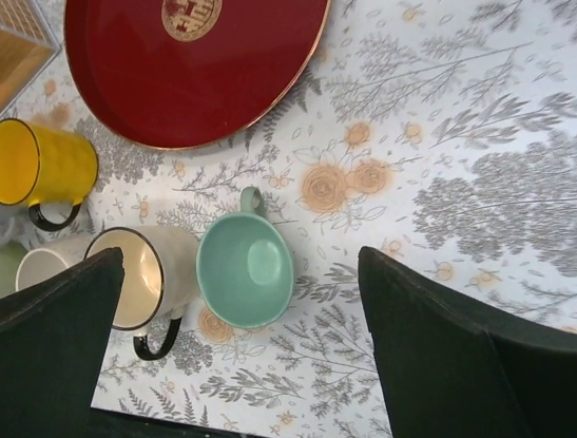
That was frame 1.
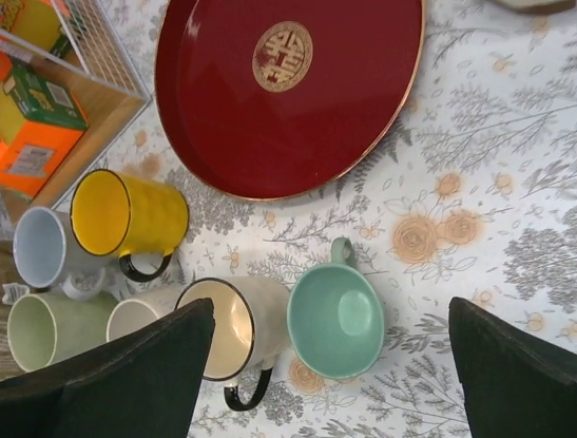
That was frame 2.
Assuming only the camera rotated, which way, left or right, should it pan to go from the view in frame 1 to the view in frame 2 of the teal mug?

left

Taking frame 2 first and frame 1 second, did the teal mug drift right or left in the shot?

left

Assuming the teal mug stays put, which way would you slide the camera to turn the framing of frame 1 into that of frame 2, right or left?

left

